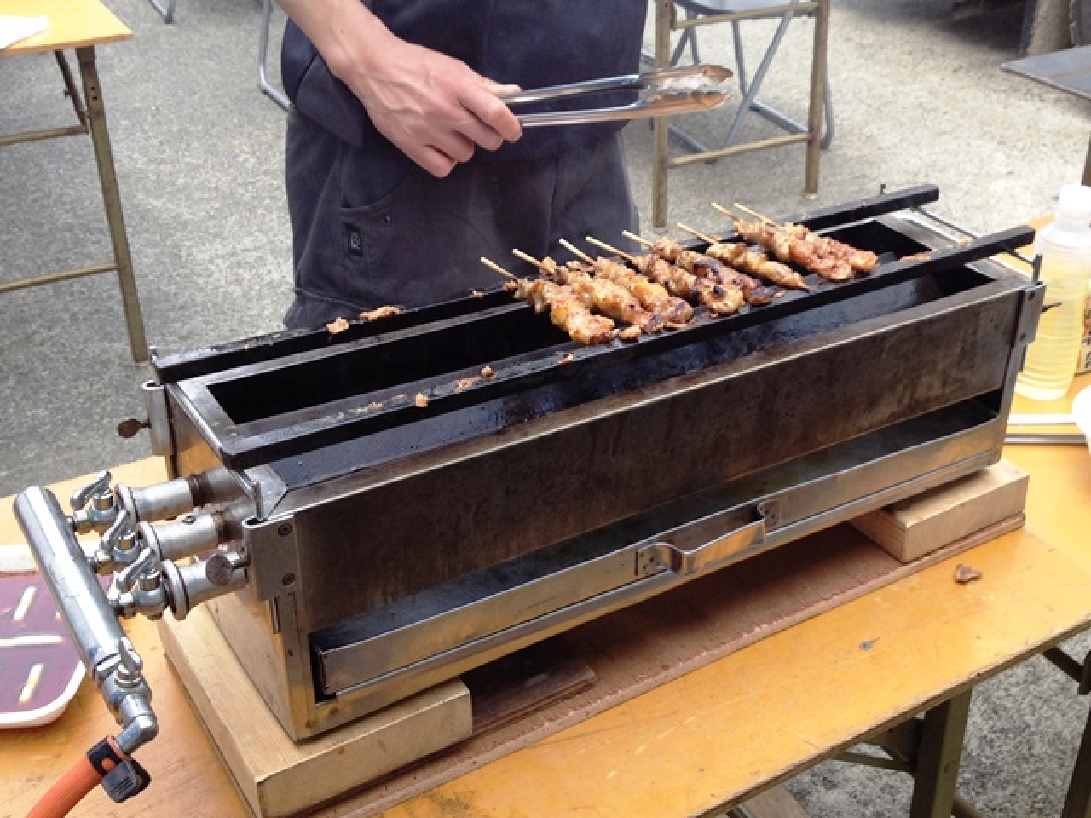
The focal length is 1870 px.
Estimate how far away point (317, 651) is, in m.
1.154
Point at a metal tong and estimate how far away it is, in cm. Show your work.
Pixel: (648, 104)
Edge pixels: (508, 104), (732, 74)
Apparent span = √((732 − 508)² + (104 − 74)²) = 226 px
Real span ≈ 17.9 cm
Depth = focal length × real span / apparent span = 1870 × 17.9 / 226 = 148.1 cm
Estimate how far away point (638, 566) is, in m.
1.261
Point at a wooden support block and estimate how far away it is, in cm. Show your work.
Pixel: (946, 512)
Edge pixels: (871, 539), (1027, 483)
Apparent span = √((1027 − 871)² + (539 − 483)²) = 166 px
Real span ≈ 12.2 cm
Depth = focal length × real span / apparent span = 1870 × 12.2 / 166 = 137.4 cm
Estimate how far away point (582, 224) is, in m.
1.685
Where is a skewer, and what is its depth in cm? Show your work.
Pixel: (600, 297)
Edge pixels: (513, 249), (658, 329)
Apparent span = √((658 − 513)² + (329 − 249)²) = 166 px
Real span ≈ 11.5 cm
Depth = focal length × real span / apparent span = 1870 × 11.5 / 166 = 129.5 cm
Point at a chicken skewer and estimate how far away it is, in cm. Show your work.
Pixel: (681, 282)
Edge pixels: (587, 239), (740, 307)
Apparent span = √((740 − 587)² + (307 − 239)²) = 167 px
Real span ≈ 11.9 cm
Depth = focal length × real span / apparent span = 1870 × 11.9 / 167 = 133.3 cm
